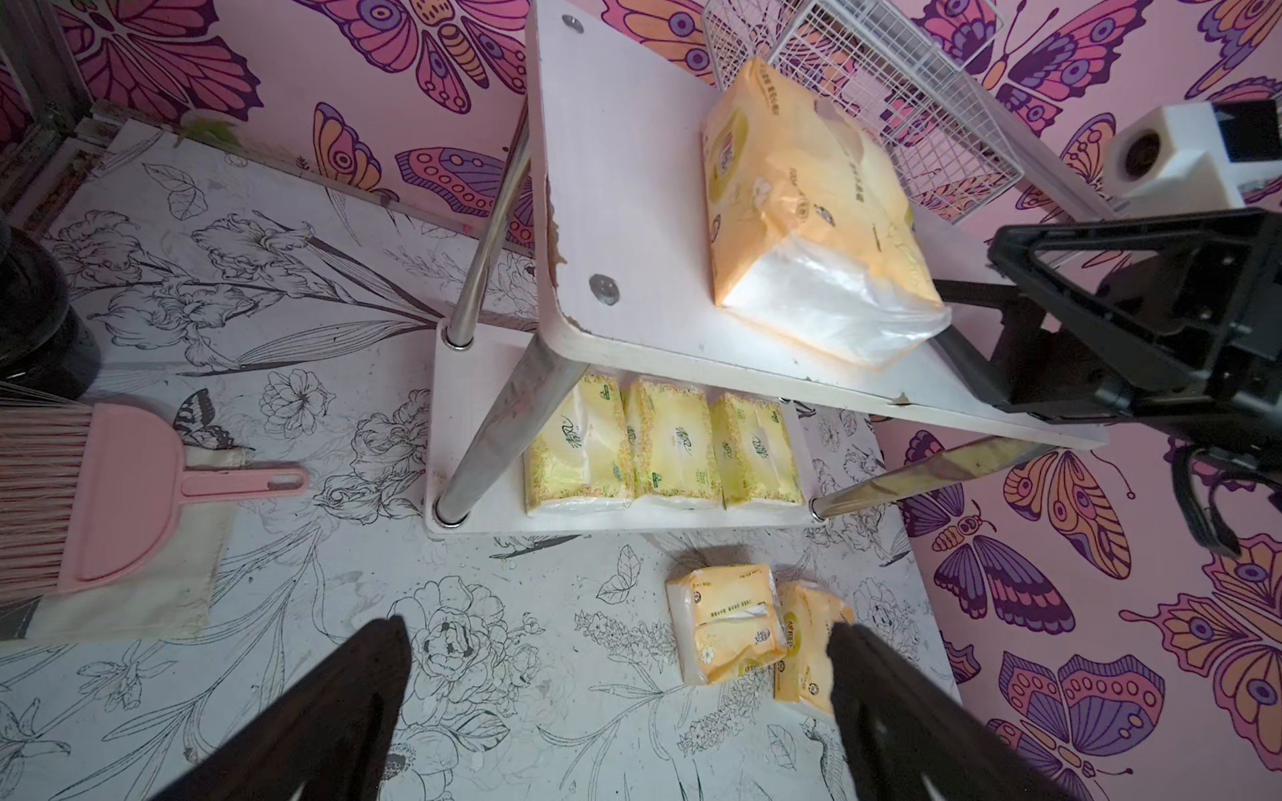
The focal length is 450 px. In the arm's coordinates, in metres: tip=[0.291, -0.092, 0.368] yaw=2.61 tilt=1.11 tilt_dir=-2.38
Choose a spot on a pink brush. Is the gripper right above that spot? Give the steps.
Pink brush: at (103, 498)
Going straight down, the gripper lands at: (407, 685)
Offset right in the picture ≈ -0.223 m
Offset up in the picture ≈ 0.102 m
Picture right, in the arm's axes = (cos(yaw), sin(yaw)) = (cos(2.61), sin(2.61)) = (-0.862, 0.507)
Picture up, in the arm's axes = (-sin(yaw), cos(yaw)) = (-0.507, -0.862)
Move = offset right × picture right + offset up × picture up = -0.223 × (-0.862, 0.507) + 0.102 × (-0.507, -0.862) = (0.141, -0.201) m
Goal = tip + move = (0.291, -0.092) + (0.141, -0.201) = (0.432, -0.293) m
Length of the move = √(0.141² + (-0.201)²) = 0.246 m
Lined up (within 0.02 m)? 0.246 ≥ 0.02, so no
